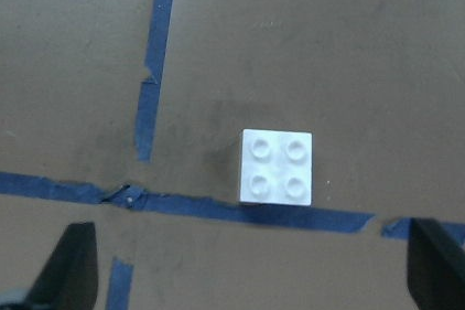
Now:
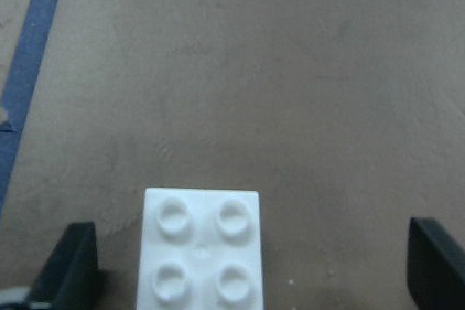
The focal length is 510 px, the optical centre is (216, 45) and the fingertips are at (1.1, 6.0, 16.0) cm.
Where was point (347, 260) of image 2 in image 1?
[364, 171]
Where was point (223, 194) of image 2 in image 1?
[290, 135]
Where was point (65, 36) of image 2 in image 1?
[182, 16]
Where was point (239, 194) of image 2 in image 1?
[300, 135]
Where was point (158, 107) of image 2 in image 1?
[246, 69]
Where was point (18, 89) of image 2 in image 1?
[155, 55]
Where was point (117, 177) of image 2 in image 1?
[221, 115]
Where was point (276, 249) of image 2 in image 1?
[320, 163]
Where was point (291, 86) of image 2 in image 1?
[338, 54]
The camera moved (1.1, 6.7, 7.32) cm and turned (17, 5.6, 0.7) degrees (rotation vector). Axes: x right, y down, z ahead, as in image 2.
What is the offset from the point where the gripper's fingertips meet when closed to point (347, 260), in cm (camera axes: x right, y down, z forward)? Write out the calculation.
Same point in image 1: (364, 171)
Lens distortion: small
Corrected for the turn = (364, 171) rotated by (-17, -5.6, -0.7) degrees = (329, 342)
Shift in y = 342 - 260 = 82 px
Pixels from centre = 342 - 45 = 297 px
Depth = (focal length * move down - pixels from centre * move ahead) / shift = (510 * 6.7 - 297 * 7.32) / 82 = (3417 - 2174.04) / 82 = 1242.96 / 82 = 15.2 cm
Right of the camera = (x - centre x) * depth / focal length = (347 - 216) * 15.2 / 510 = 3.9 cm
Down from the camera = (y - centre y) * depth / focal length = (260 - 45) * 15.2 / 510 = 6.4 cm
From the fingertips = (right, down, depth) - fingertips = (3.9, 6.4, 15.2) - (1.1, 6.0, 16.0) = (2.8, 0.4, -0.8) cm
If I closed now, would that point be between the fingertips? maybe
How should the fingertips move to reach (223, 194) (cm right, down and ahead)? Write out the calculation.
Same point in image 1: (290, 135)
Lens distortion: small
Corrected for the turn = (290, 135) rotated by (-17, -5.6, -0.7) degrees = (247, 302)
Shift in y = 302 - 194 = 108 px
Pixels from centre = 302 - 45 = 257 px
Depth = (focal length * move down - pixels from centre * move ahead) / shift = (510 * 6.7 - 257 * 7.32) / 108 = (3417 - 1881.24) / 108 = 1535.76 / 108 = 14.2 cm
Right of the camera = (x - centre x) * depth / focal length = (223 - 216) * 14.2 / 510 = 0.2 cm
Down from the camera = (y - centre y) * depth / focal length = (194 - 45) * 14.2 / 510 = 4.1 cm
From the fingertips = (right, down, depth) - fingertips = (0.2, 4.1, 14.2) - (1.1, 6.0, 16.0) = (-0.9, -1.9, -1.8) cm
If I closed now, would that point be between the fingertips? no
